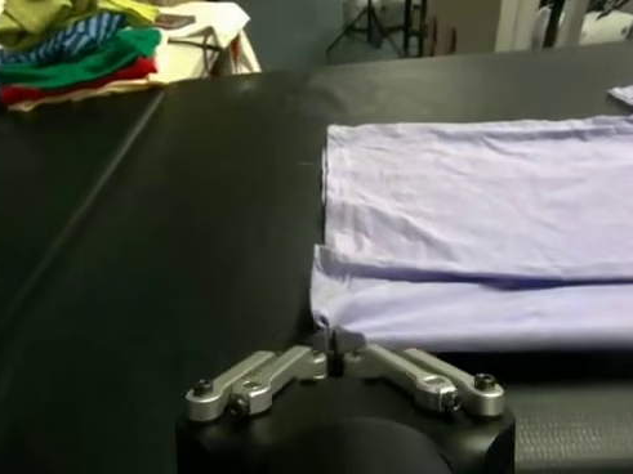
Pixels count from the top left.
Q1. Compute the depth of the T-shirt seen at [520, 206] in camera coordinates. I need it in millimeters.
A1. about 346 millimetres

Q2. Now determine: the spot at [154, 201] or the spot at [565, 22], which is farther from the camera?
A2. the spot at [565, 22]

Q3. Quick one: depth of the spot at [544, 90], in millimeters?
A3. about 520 millimetres

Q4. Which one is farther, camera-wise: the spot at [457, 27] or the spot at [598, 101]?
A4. the spot at [457, 27]

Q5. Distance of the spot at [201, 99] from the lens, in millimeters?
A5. about 583 millimetres

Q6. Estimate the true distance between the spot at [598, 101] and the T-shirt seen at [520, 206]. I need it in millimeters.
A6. about 255 millimetres

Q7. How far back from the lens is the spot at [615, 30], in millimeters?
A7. about 2569 millimetres

